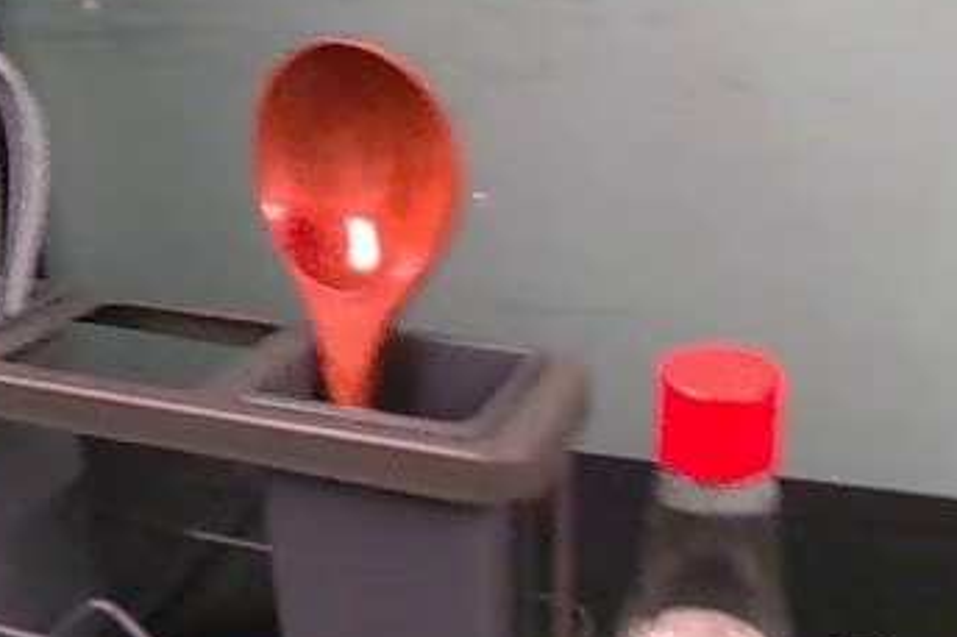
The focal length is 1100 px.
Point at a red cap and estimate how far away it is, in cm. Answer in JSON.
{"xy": [721, 393], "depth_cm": 24.4}
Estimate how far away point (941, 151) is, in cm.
74.8
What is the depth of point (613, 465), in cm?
55.0
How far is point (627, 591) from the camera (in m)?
0.46
